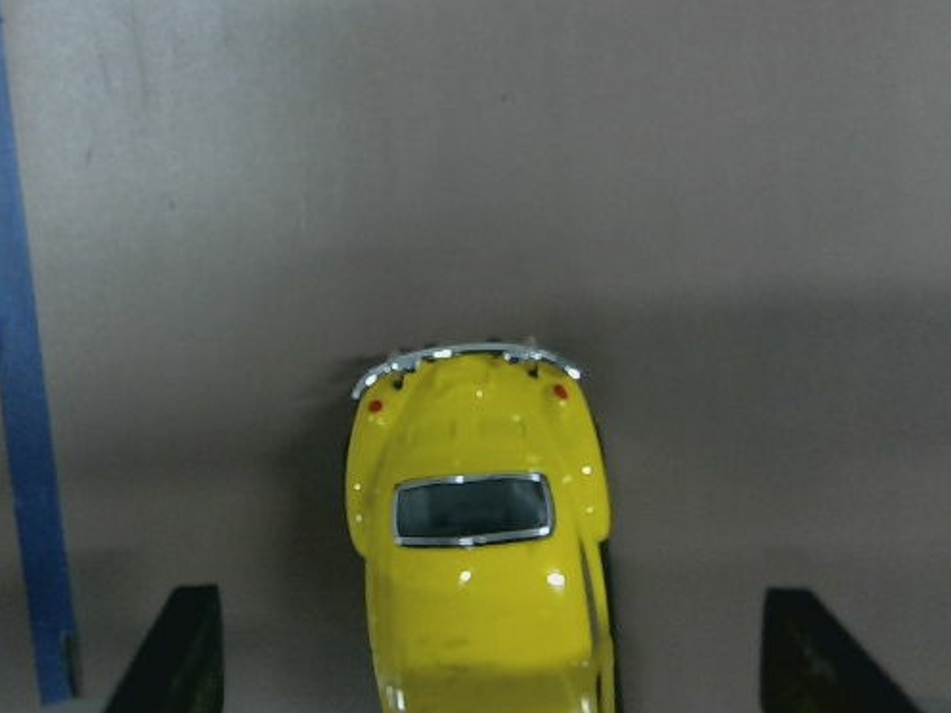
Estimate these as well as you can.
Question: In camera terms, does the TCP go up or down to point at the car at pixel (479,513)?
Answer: up

